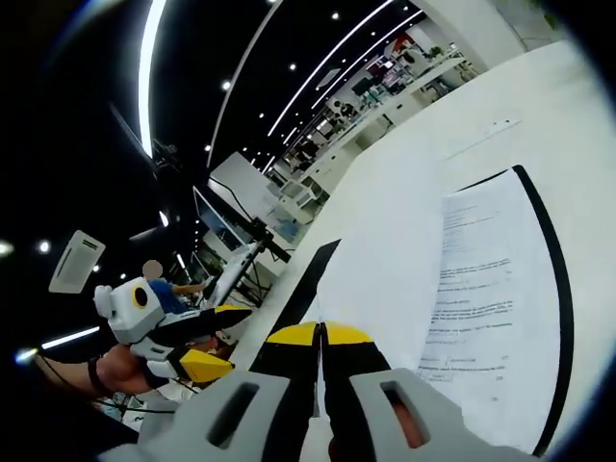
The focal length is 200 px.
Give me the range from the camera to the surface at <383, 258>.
Maybe 0.287 m.
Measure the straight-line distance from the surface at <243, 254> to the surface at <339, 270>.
That's roughly 0.326 m.
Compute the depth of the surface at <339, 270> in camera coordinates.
The depth is 0.373 m.
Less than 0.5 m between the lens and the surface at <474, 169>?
Yes
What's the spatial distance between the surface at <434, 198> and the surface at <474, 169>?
roughly 0.089 m
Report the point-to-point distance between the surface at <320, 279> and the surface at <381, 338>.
Around 0.235 m, point to point.
